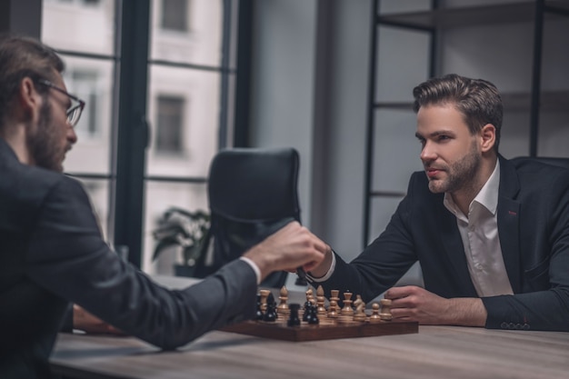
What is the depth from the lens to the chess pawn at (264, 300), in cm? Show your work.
Opposite edges: (263, 289), (263, 314)
True size across the line of sight ≈ 5.8 cm
Apparent size = 314 - 289 = 25 px
Focal length ≈ 930 px
Distance from the camera = focal length · true size / apparent size = 930 · 5.8 / 25 = 215.8 cm
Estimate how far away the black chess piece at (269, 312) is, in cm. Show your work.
Opposite edges: (271, 304), (271, 321)
True size across the line of sight ≈ 3.9 cm
Apparent size = 321 - 304 = 17 px
Distance from the camera = focal length · true size / apparent size = 930 · 3.9 / 17 = 213.4 cm
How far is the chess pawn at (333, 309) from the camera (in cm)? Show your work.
Opposite edges: (335, 298), (332, 318)
True size across the line of sight ≈ 4.8 cm
Apparent size = √((335 - 332)² + (318 - 298)²) = 20 px
Distance from the camera = focal length · true size / apparent size = 930 · 4.8 / 20 = 223.2 cm
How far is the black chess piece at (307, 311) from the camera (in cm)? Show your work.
Opposite edges: (308, 300), (304, 322)
True size across the line of sight ≈ 5.0 cm
Apparent size = √((308 - 304)² + (322 - 300)²) = 22 px
Distance from the camera = focal length · true size / apparent size = 930 · 5.0 / 22 = 211.4 cm
